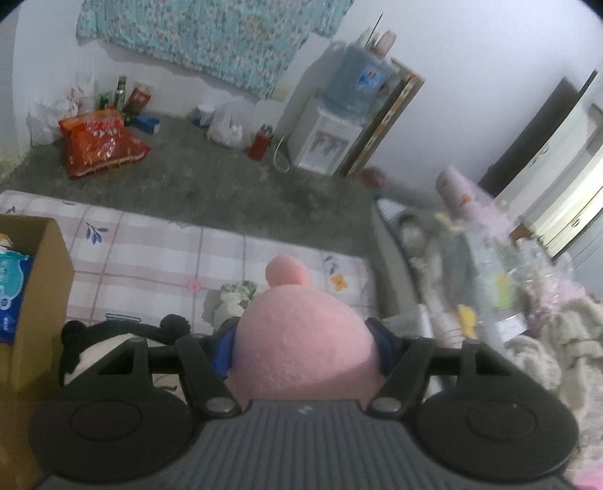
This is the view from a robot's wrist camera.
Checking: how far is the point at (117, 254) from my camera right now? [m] 0.361 m
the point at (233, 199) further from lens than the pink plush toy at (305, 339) yes
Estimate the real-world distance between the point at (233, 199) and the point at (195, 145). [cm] 42.7 cm
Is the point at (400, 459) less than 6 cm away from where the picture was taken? yes
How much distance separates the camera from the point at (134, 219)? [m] 0.408 m
